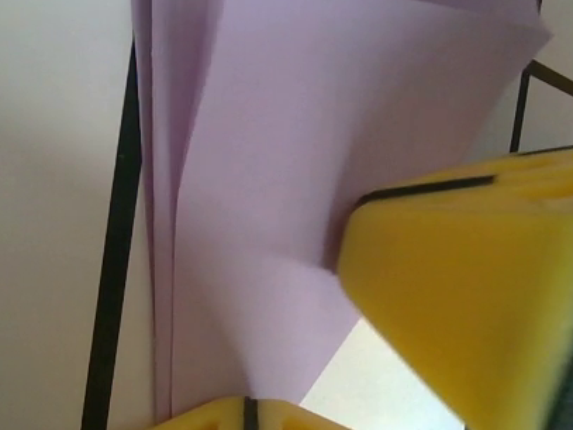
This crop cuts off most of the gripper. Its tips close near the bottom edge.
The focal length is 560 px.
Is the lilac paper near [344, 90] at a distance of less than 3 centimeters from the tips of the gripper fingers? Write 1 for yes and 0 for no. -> 0
